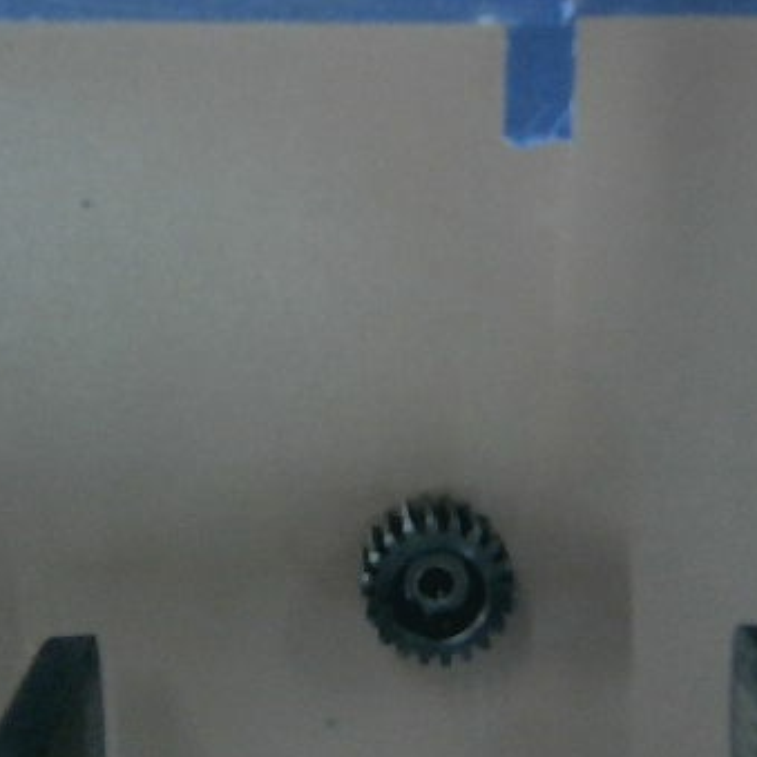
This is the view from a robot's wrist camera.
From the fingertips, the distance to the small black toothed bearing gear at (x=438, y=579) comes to 1.9 cm.
